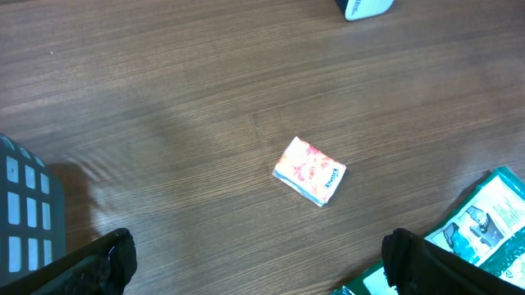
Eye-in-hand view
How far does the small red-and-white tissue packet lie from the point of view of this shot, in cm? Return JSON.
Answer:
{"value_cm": 31.6}
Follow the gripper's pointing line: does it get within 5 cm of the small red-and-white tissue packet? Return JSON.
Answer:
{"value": false}
